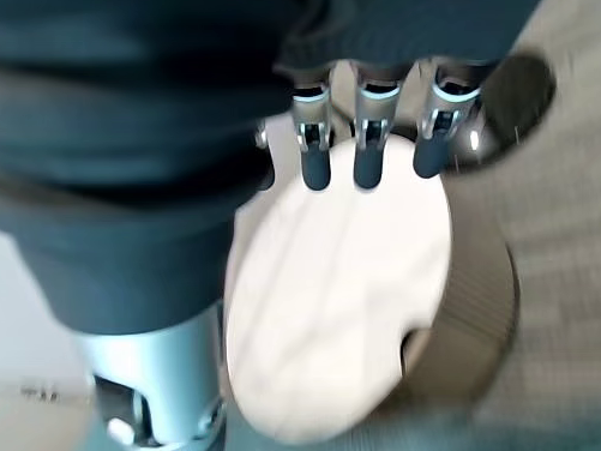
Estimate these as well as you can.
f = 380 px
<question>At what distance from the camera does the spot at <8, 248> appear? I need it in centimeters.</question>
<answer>71.8 centimeters</answer>
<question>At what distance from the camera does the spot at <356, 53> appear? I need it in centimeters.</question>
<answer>7.4 centimeters</answer>
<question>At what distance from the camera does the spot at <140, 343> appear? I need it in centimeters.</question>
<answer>6.3 centimeters</answer>
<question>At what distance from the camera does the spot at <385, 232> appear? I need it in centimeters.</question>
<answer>61.4 centimeters</answer>
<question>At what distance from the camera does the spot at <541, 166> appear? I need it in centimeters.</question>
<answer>76.2 centimeters</answer>
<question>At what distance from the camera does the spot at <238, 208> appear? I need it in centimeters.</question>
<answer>6.6 centimeters</answer>
